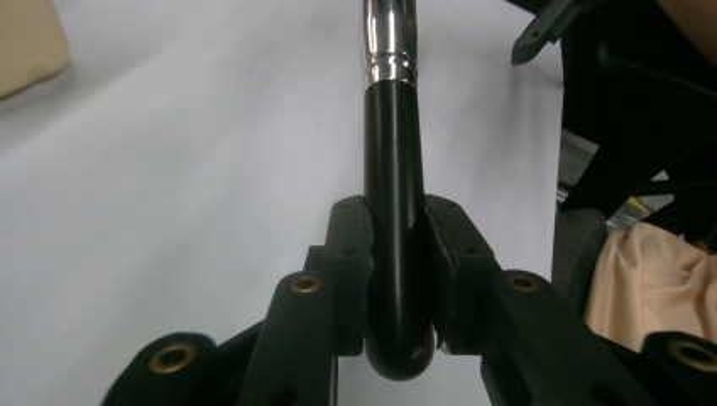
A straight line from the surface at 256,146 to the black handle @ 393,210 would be 152 millimetres long.
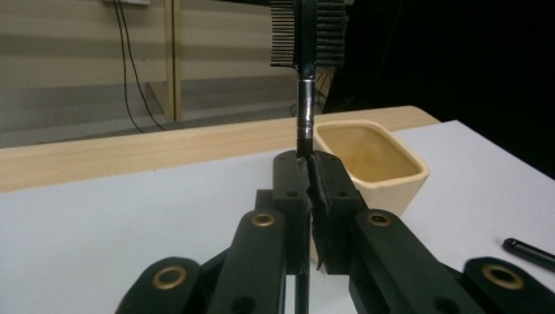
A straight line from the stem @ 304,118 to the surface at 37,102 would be 1817 millimetres long.
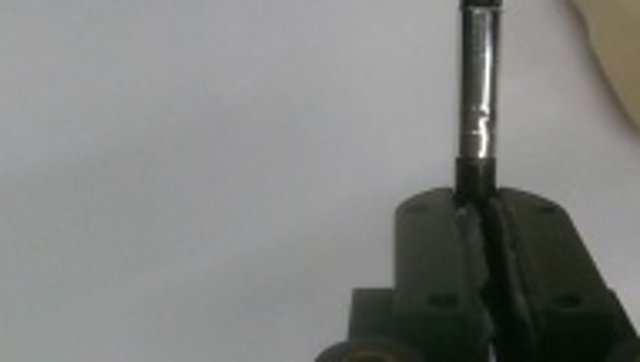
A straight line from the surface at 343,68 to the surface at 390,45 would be 16 millimetres long.
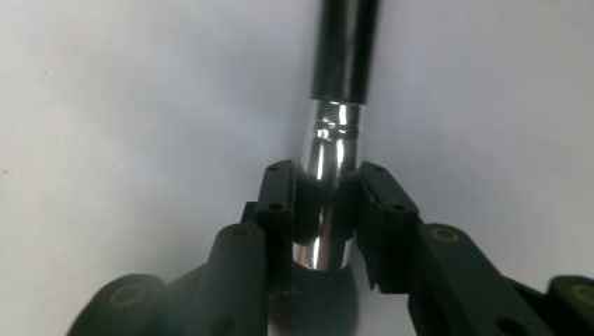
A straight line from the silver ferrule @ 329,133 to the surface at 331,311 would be 83 millimetres long.
